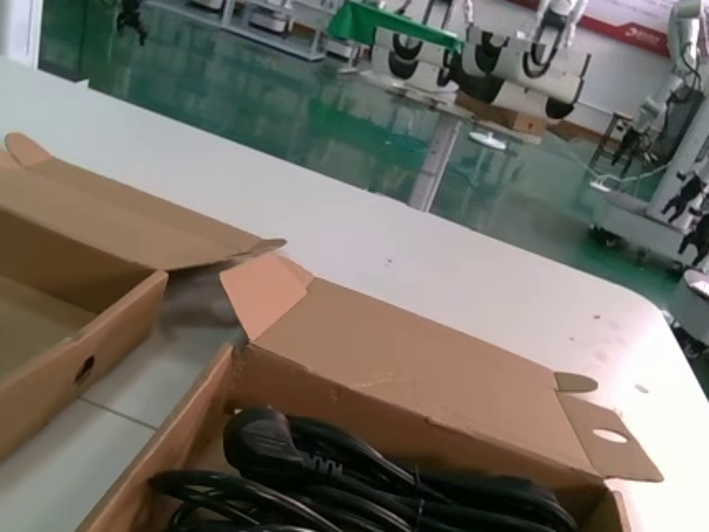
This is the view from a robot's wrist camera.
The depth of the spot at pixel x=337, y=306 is 520 mm.
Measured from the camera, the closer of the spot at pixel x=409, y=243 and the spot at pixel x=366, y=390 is the spot at pixel x=366, y=390.
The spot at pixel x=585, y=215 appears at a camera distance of 3323 mm.
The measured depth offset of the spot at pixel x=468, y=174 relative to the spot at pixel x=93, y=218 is 2863 mm.
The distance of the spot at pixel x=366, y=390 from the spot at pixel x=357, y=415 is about 16 mm.
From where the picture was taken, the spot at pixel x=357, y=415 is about 384 mm away.
